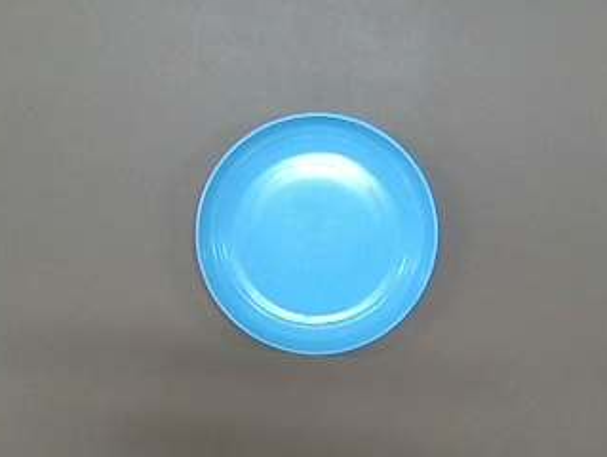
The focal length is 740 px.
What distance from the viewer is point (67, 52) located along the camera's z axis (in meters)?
0.611

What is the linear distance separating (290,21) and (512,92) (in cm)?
19.3

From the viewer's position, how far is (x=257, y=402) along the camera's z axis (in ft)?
2.088

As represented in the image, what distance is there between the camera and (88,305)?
627mm

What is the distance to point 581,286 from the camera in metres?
0.633

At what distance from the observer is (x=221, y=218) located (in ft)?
1.987

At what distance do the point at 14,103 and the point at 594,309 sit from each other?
521 mm

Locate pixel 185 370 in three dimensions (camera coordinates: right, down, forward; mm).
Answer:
(-102, 123, 633)

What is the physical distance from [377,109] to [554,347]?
25.5 centimetres

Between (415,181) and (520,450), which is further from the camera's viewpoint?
(520,450)

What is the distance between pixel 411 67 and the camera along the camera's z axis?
0.617 metres

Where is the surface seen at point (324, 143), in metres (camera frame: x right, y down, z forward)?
(0.017, -0.069, 0.609)

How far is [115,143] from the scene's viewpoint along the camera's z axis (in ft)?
2.026

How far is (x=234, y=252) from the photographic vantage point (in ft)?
2.009

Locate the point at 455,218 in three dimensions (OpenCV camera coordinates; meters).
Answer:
(0.128, -0.008, 0.627)

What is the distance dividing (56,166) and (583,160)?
442mm

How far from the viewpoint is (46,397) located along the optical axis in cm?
63.3

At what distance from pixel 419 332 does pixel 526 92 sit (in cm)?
21.9

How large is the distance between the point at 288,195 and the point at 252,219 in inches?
1.43
